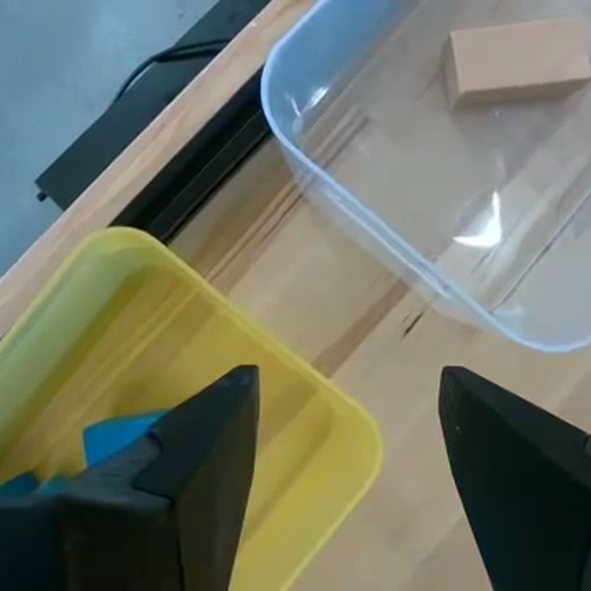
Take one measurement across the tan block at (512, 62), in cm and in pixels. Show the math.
Real span ≈ 6.2 cm
Edge pixels: (445, 71), (586, 53)
Span in pixels = √((586 - 445)² + (71 - 53)²) = 142 px
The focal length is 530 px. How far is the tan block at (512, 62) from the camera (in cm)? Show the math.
Distance from the camera = focal length × real span / span in pixels = 530 × 6.2 / 142 = 23.1 cm
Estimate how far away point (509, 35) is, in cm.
23.2
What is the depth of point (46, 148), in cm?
109.1
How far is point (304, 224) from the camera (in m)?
0.24
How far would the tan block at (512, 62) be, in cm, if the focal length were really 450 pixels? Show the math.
Distance from the camera = focal length × real span / span in pixels = 450 × 6.2 / 142 = 19.6 cm
